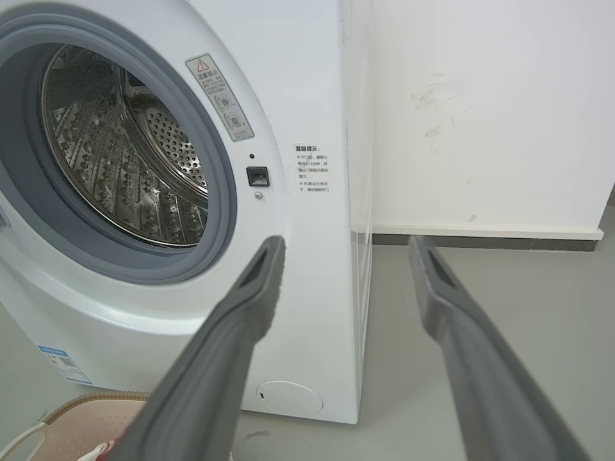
viewer distance to point column 546, row 144: 750 mm
farther one between point column 487, row 390 and point column 494, row 87: point column 494, row 87
measured depth of point column 139, row 319: 526 mm
